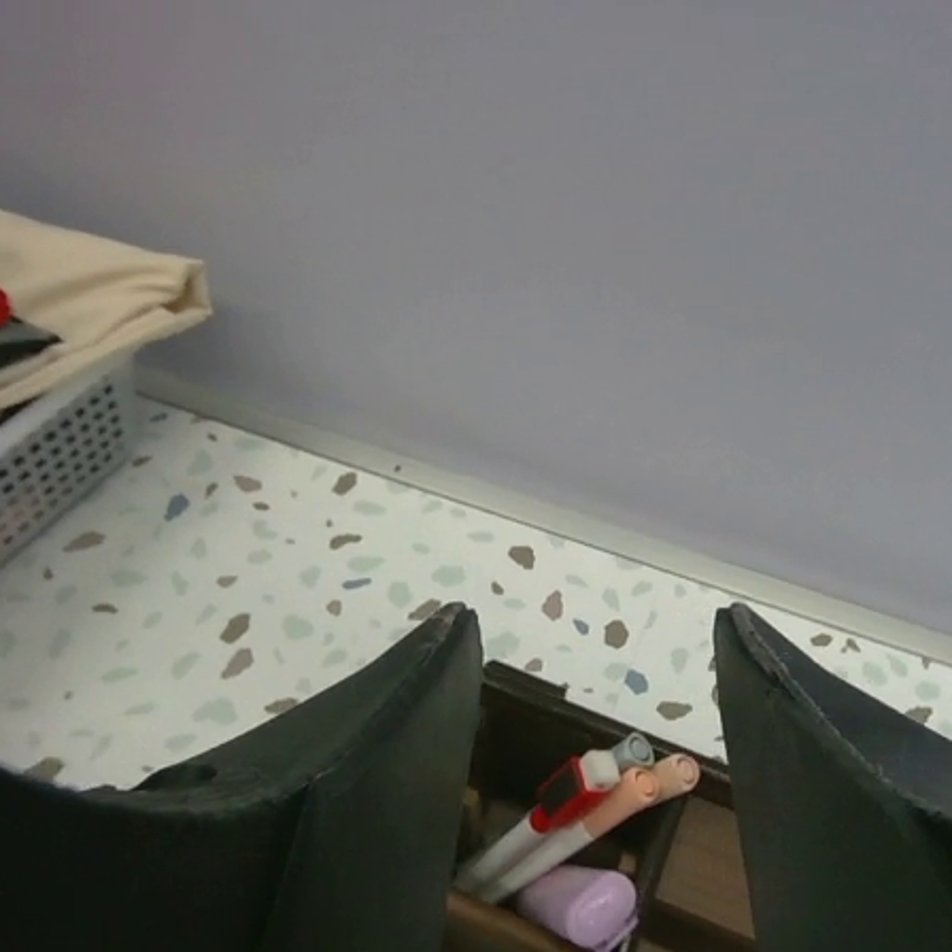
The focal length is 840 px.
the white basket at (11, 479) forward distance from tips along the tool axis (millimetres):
214
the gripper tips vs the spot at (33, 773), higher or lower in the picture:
higher
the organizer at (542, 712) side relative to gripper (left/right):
left
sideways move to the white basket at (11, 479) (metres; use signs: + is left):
0.310
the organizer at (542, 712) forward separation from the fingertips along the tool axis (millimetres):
59
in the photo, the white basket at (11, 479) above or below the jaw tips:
above
